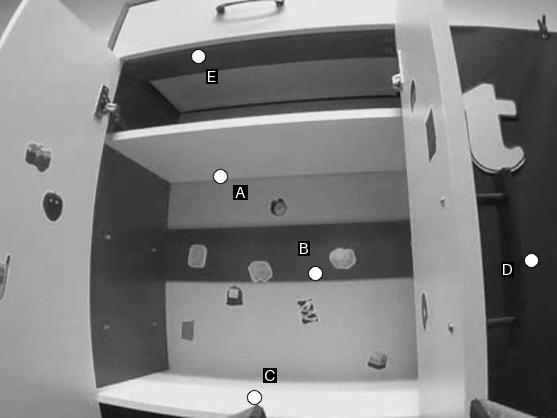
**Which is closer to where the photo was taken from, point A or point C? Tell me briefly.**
That would be point C.

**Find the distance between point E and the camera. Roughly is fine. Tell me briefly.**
Depth: 67 centimeters.

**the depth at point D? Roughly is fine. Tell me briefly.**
Somewhere near 84 centimeters.

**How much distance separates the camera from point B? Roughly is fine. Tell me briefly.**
Looks like 81 centimeters.

